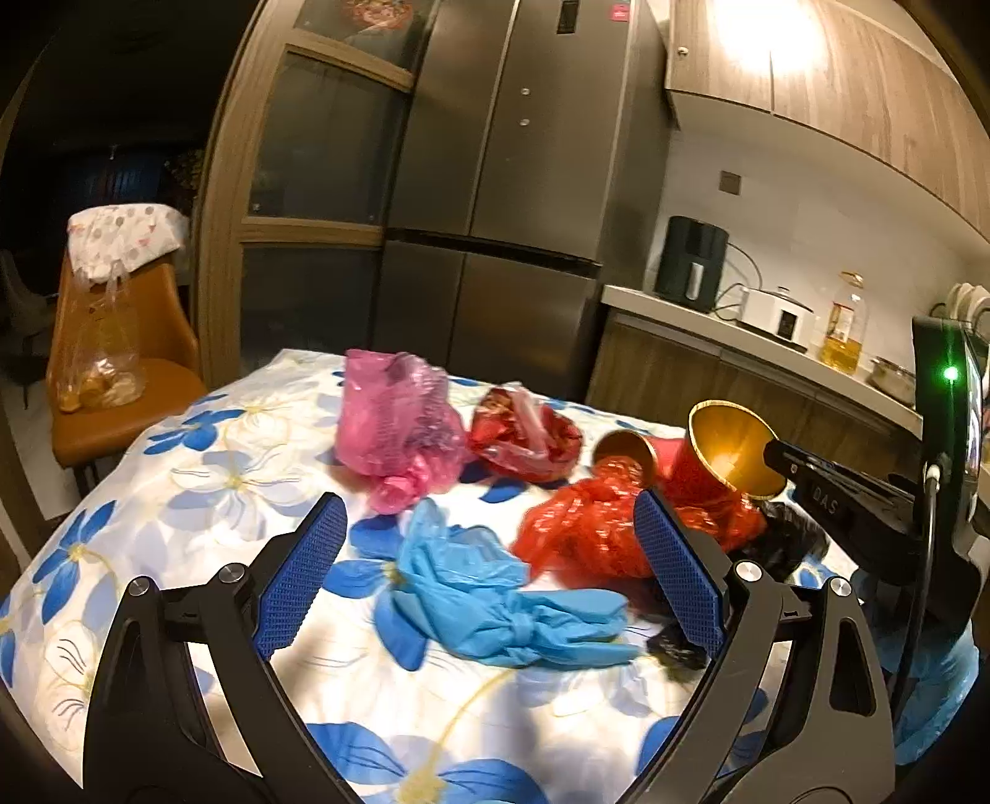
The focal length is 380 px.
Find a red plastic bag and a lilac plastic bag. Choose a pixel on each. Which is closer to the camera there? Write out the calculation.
Red plastic bag: pixel (527, 442), depth ≈ 28.8 cm
Lilac plastic bag: pixel (400, 433), depth ≈ 23.8 cm
Depths: 23.8 < 28.8
Answer: lilac plastic bag
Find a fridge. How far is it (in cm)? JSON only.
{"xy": [534, 154], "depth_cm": 80.3}
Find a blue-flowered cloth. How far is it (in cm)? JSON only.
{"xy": [235, 459], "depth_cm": 23.1}
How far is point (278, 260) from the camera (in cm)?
91.0
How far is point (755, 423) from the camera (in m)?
0.206
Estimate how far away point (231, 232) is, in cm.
74.1
